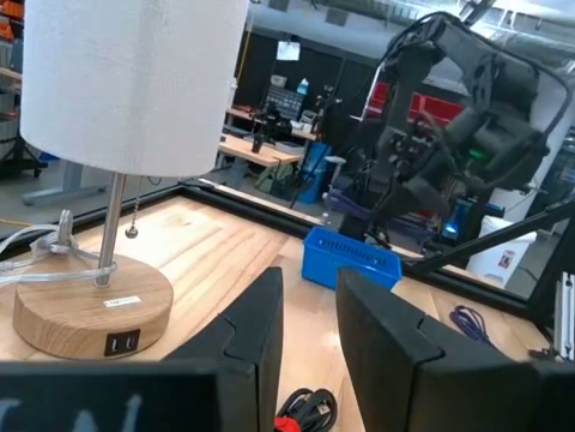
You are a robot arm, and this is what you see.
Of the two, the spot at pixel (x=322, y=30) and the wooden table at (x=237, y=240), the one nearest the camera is the wooden table at (x=237, y=240).
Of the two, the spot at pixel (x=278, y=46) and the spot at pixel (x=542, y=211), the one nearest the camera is the spot at pixel (x=542, y=211).
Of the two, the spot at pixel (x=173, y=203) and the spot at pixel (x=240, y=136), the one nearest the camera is the spot at pixel (x=173, y=203).
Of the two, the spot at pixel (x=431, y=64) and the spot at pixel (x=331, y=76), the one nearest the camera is the spot at pixel (x=431, y=64).
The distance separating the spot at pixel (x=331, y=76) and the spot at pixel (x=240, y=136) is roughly 2.87m.
